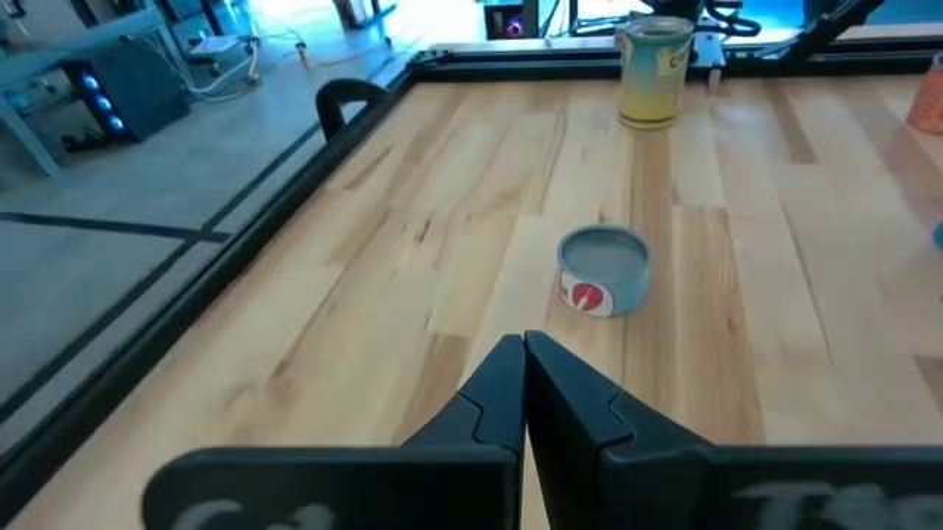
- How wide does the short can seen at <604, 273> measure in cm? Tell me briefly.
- Maybe 6.0 cm.
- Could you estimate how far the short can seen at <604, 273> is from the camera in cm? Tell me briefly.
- 33.4 cm or so.
